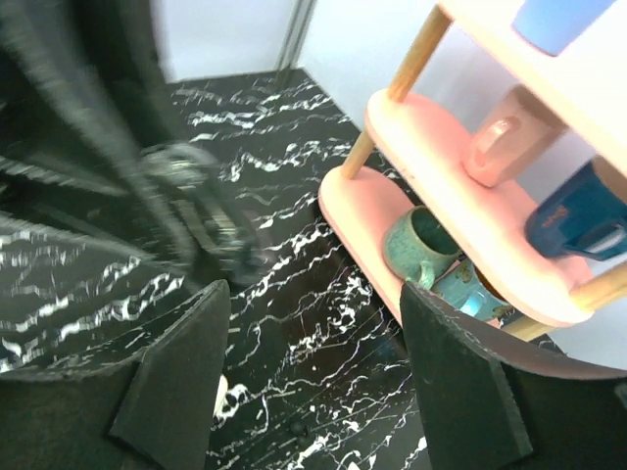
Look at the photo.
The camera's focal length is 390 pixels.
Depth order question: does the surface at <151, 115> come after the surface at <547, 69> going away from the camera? Nope
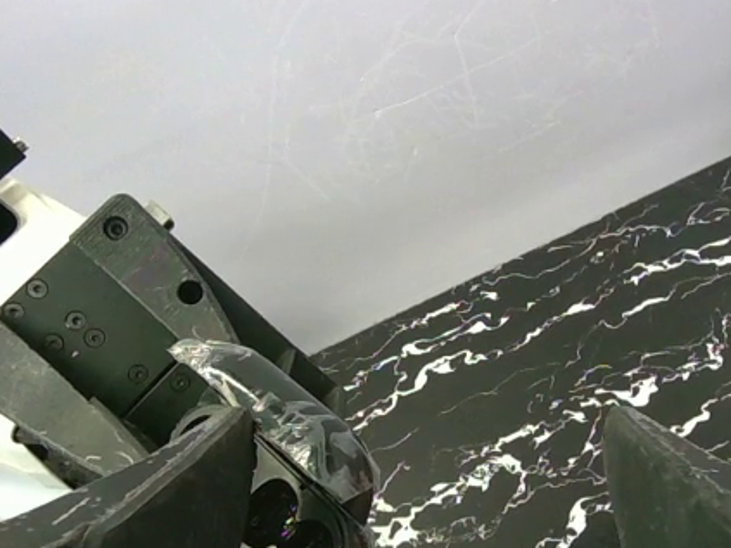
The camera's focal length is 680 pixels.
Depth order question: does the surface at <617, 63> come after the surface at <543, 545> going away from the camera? Yep
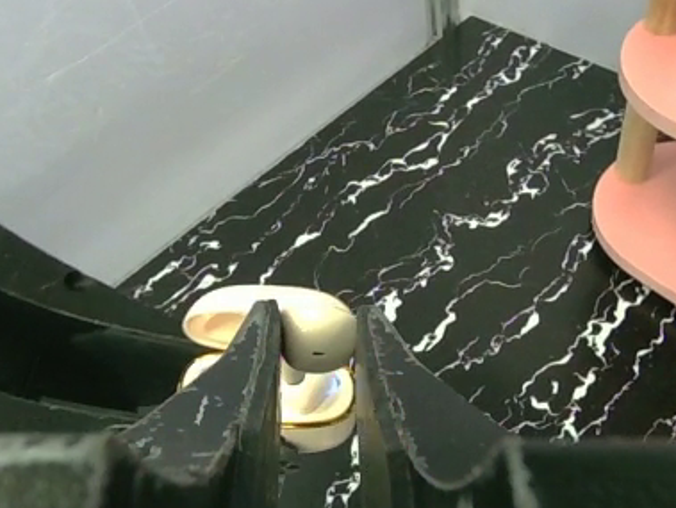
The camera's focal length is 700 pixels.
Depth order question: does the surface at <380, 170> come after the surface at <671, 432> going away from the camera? Yep
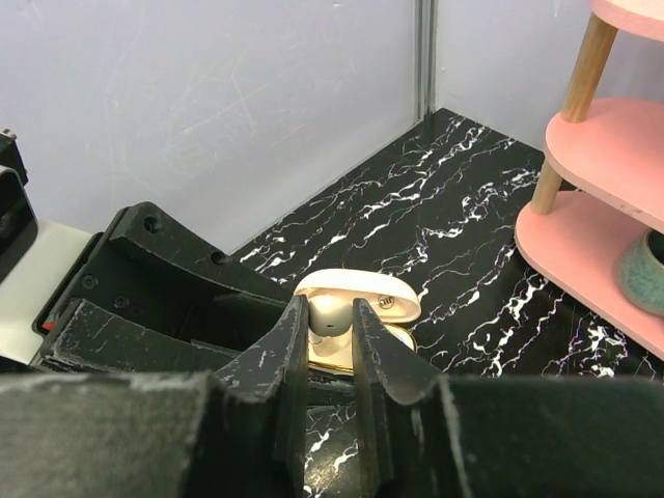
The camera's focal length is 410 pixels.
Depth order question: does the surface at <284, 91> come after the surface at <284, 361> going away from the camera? Yep
